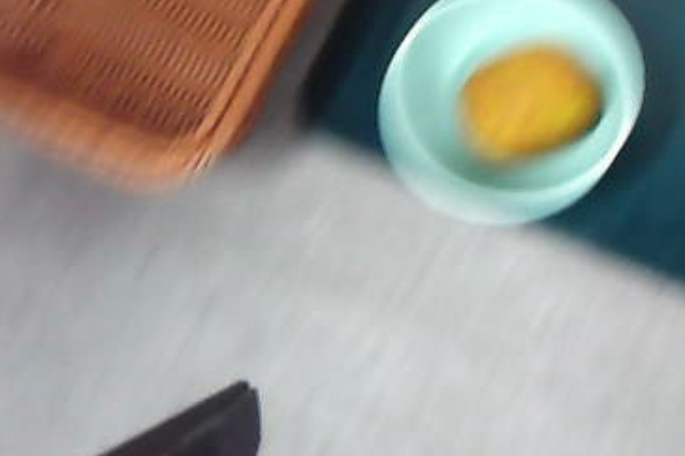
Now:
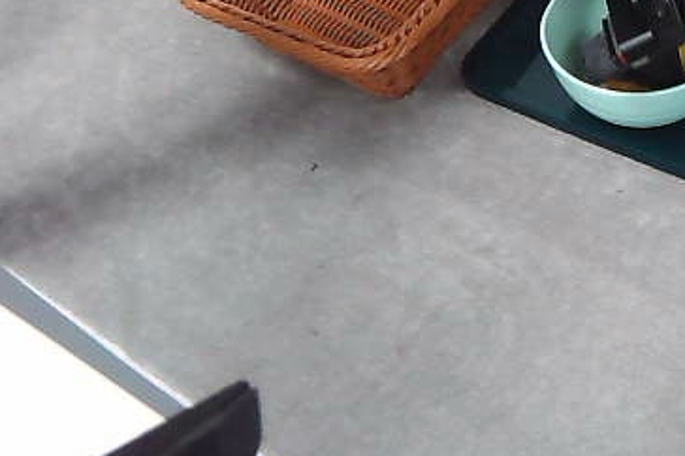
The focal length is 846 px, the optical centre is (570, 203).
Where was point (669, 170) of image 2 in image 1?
[561, 245]
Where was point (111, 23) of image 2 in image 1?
out of view
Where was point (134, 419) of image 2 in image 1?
out of view
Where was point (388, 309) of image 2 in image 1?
[269, 449]
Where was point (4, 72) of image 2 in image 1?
out of view
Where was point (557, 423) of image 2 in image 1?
out of view
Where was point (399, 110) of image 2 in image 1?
[237, 169]
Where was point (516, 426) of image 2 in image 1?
out of view
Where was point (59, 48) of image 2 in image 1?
out of view
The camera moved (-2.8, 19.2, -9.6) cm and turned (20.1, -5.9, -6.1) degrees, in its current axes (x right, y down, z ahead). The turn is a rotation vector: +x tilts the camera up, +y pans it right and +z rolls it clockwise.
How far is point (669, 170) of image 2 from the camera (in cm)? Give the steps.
Same point in image 1: (561, 245)
Lens distortion: small
Corrected for the turn = (561, 245) rotated by (-20.1, 5.9, 6.1) degrees = (630, 565)
Parallax in y = 565 - 170 = 395 px
Pixels from centre = 565 - 203 = 362 px
Depth = (focal length * move down - pixels from centre * move ahead) / parallax = (846 * 19.2 - 362 * (-9.6)) / 395 = (16243.2 - (-3475.2)) / 395 = 19718.4 / 395 = 49.9 cm
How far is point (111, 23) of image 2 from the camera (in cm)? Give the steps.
Same point in image 1: out of view, so can't triangulate
Depth: about 65.2 cm
